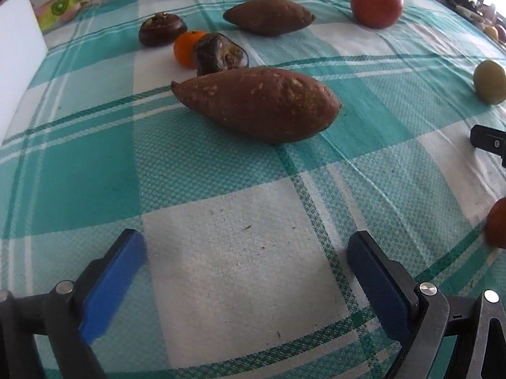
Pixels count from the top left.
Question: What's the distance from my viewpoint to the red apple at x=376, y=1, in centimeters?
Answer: Roughly 22.7 centimeters

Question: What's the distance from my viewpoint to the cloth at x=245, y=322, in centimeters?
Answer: Roughly 9.1 centimeters

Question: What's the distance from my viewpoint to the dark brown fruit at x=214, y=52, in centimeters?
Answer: Roughly 15.8 centimeters

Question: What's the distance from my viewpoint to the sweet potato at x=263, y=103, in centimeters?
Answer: Roughly 12.4 centimeters

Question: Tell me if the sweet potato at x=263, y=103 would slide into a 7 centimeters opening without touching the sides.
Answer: Yes

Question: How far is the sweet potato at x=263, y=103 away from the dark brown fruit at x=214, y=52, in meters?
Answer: Roughly 0.061 meters

